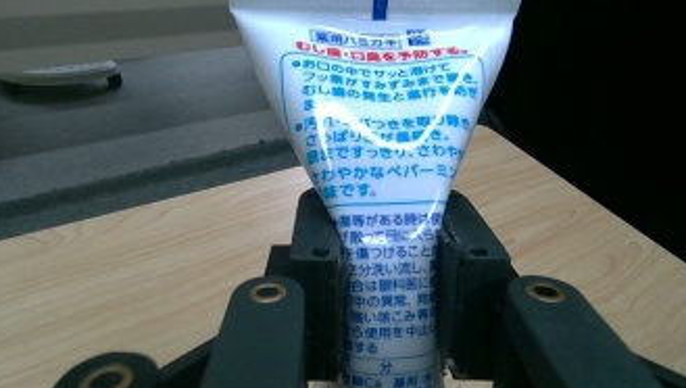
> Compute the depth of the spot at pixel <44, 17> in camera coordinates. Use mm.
Around 1087 millimetres.
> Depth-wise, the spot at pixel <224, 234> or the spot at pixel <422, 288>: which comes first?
The nearer one is the spot at pixel <422, 288>.
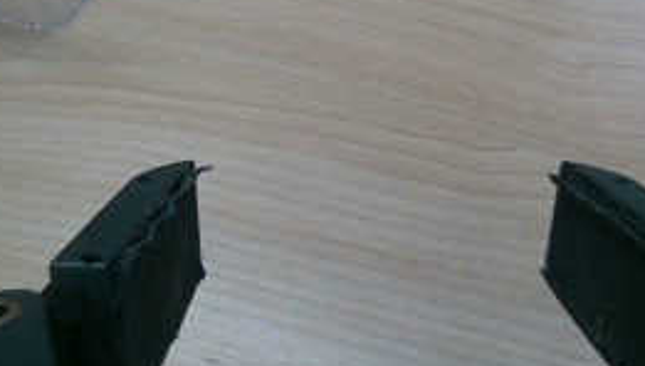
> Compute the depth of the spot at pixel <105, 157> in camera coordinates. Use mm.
Around 192 millimetres.
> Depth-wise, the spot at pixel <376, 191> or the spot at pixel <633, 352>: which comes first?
The nearer one is the spot at pixel <633, 352>.
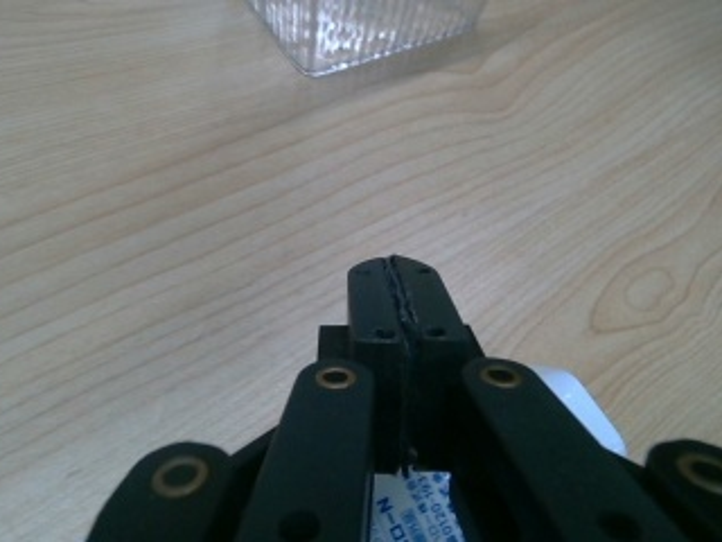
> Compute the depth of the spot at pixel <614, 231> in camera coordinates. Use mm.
Around 195 millimetres.
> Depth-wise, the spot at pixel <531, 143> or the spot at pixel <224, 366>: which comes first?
The nearer one is the spot at pixel <224, 366>.
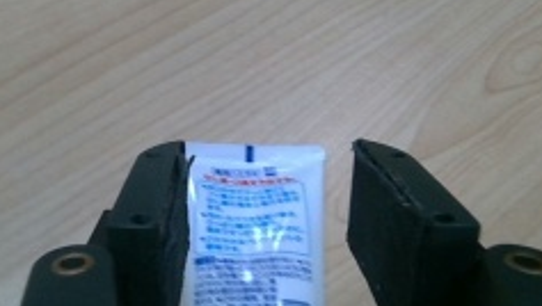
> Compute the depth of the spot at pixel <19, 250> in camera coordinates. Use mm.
Around 177 millimetres.
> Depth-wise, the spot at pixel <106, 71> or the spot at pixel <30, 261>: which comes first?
The nearer one is the spot at pixel <30, 261>.
